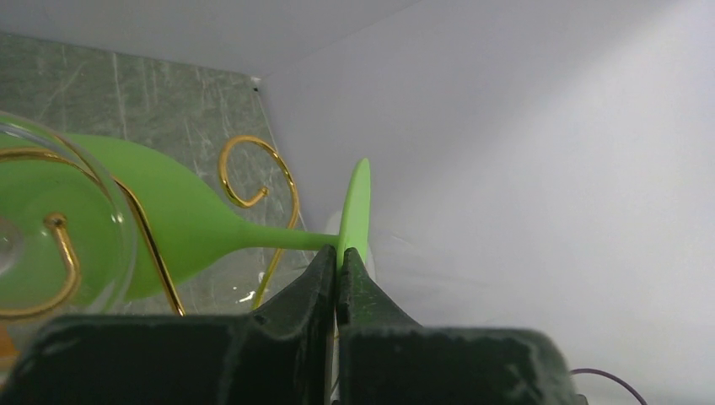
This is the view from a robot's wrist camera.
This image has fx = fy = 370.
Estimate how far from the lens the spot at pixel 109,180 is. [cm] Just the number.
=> 13.3
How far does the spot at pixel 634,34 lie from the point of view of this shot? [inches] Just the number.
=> 24.3
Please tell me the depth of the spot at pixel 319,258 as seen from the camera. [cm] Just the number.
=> 11.9
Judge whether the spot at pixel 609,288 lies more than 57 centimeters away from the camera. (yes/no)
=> yes
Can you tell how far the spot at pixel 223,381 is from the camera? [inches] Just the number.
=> 1.2
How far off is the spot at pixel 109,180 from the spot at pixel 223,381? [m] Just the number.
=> 0.132
